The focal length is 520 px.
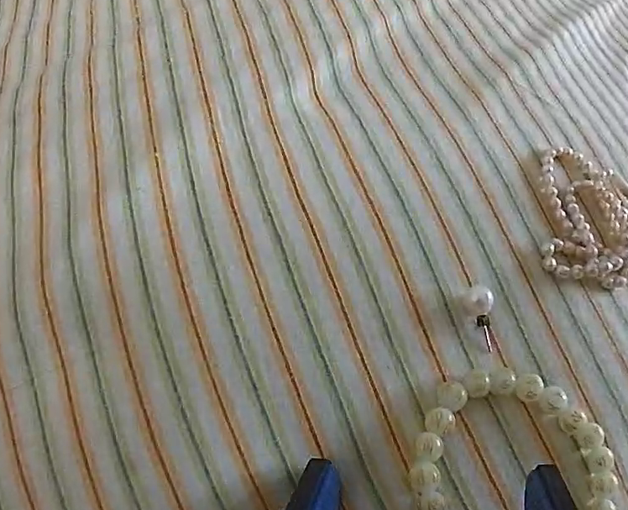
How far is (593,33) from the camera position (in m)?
0.218

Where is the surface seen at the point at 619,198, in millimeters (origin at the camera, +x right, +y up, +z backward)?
(106, 24, -160)

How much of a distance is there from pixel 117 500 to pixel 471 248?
0.384 feet

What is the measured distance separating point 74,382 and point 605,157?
0.191 meters

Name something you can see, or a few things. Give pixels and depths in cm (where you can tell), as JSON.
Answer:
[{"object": "pearl necklace", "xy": [598, 223]}, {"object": "cream bead bracelet", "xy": [514, 479]}, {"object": "striped cloth", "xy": [131, 235], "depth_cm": 13.7}]

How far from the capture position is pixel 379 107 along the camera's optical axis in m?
0.169

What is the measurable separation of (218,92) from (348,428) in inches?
4.48

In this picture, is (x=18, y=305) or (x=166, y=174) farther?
(x=166, y=174)

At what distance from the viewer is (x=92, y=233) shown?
13.6 centimetres

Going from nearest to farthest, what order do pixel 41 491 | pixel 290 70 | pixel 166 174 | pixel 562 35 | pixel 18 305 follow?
1. pixel 41 491
2. pixel 18 305
3. pixel 166 174
4. pixel 290 70
5. pixel 562 35

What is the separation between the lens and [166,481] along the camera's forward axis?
109 millimetres

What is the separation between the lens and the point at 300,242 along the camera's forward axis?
0.141 metres

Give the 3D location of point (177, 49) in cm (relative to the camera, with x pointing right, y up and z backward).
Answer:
(-5.2, 7.5, -17.5)

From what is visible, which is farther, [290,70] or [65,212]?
[290,70]

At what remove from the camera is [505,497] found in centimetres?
11.2

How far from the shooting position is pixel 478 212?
15.3 cm

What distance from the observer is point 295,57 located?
0.581 ft

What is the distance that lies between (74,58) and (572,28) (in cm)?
21.7
